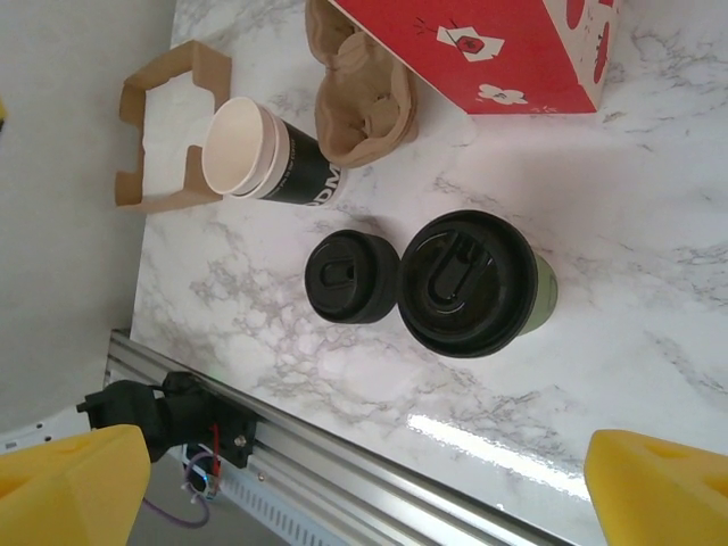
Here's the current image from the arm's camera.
**What's the distance from my viewpoint to the spot at pixel (228, 446)?**
Roughly 55.0 cm

**Does the spot at pixel (168, 511) lie farther from the camera than the spot at pixel (291, 485)? True or false?**
True

**Can you see whether the spot at pixel (46, 166) or the spot at pixel (661, 453) is farther from the camera?**
The spot at pixel (46, 166)

**Which is the far one, the spot at pixel (471, 212) or the spot at pixel (375, 496)?**
The spot at pixel (375, 496)

